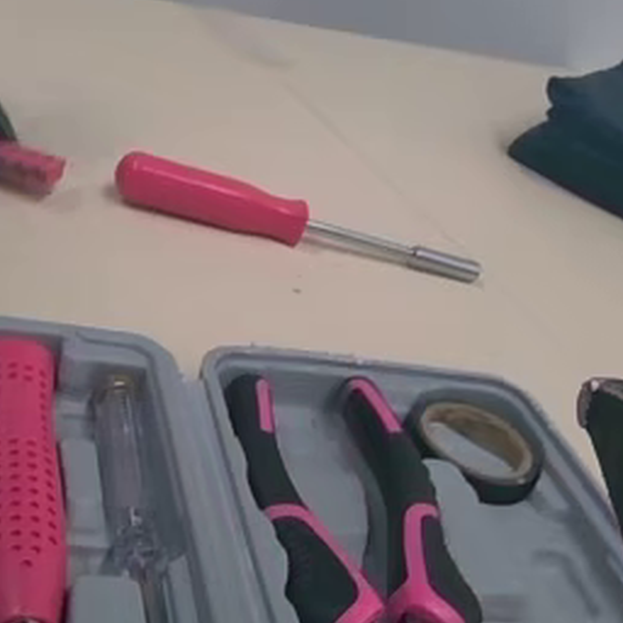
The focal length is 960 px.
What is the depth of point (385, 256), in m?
0.447
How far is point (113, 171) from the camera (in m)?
0.447
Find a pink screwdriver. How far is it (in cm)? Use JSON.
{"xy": [152, 183], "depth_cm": 41.3}
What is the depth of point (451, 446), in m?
0.299
